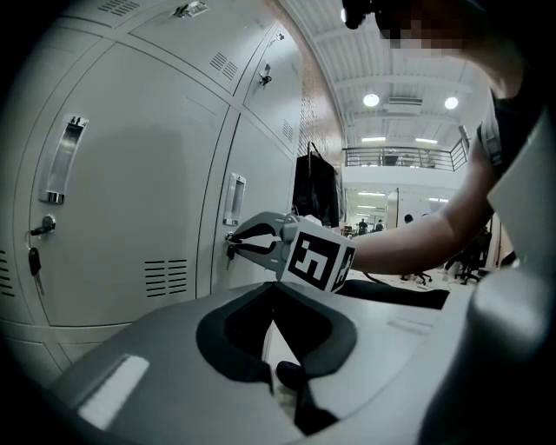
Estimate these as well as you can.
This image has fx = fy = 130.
Checking: how far is the spot at (274,197) from my camera right now? Say it as you would aloud. Thirty-seven centimetres.
What's the range from the camera to the spot at (274,119)? Say it as you would aloud. Thirty-three centimetres.
need distance the spot at (285,226) to the spot at (237,153)
Say it as you would aloud. Nineteen centimetres.
How far does the spot at (262,189) lie from the point of view of this shot? Say it as you would aloud. Thirty-three centimetres.
What distance separates the spot at (237,153) from the camera? Say it as you would aloud. Twenty-five centimetres.
Between the spot at (232,245) and the spot at (176,206), which is at greater depth? The spot at (232,245).
For the log: distance between the spot at (176,206) and the spot at (232,245)? Say it as you would aloud. Thirteen centimetres.
how far away is the spot at (285,226) from the camera in this shot
Say it as you would aloud. Nineteen centimetres.
